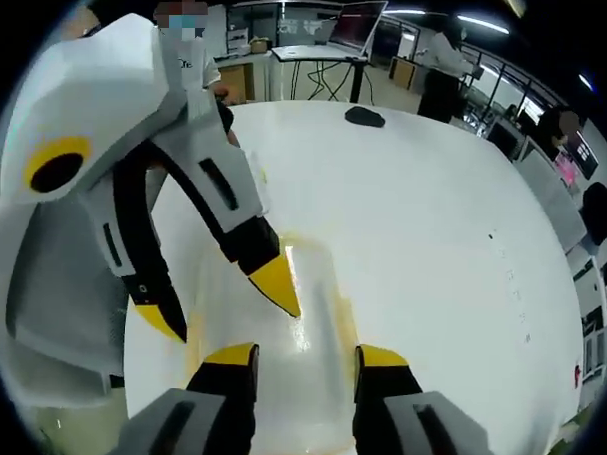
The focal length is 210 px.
[request] From this vantage point, how far off is the container at x=307, y=358, in m? No need to be exact.
[reply] 0.18 meters.
[request] Camera-to-pixel x=211, y=185 range, in m? No need to be exact.
[reply] I'd say 0.09 meters.
[request] Figure out whether pixel x=289, y=358 or pixel x=236, y=172 is nearer the camera.
[reply] Pixel x=236, y=172 is the nearer one.
[request] Does pixel x=312, y=106 lie farther from the camera than pixel x=299, y=359? Write 1 for yes and 0 for no.
[reply] 1
[request] Depth check: which is nearer the camera, pixel x=276, y=318 or pixel x=177, y=217?
[reply] Closer: pixel x=276, y=318
